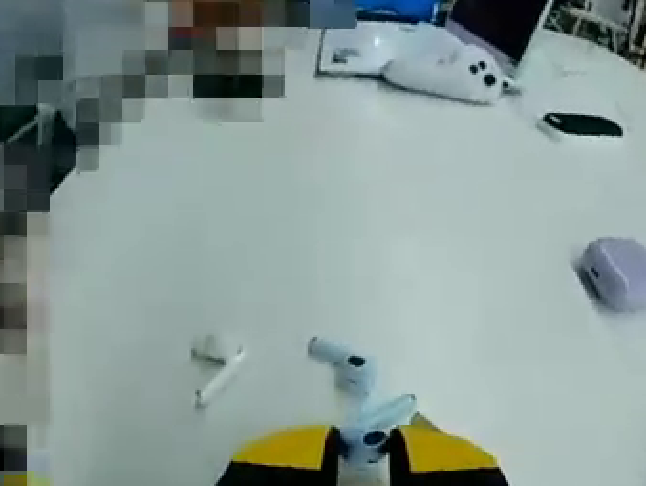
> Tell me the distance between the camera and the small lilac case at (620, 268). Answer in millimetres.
180
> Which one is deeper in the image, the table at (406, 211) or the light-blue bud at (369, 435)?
table
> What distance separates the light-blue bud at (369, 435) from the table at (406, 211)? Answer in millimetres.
158
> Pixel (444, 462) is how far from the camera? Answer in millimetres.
80
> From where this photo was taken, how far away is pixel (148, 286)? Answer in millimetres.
196
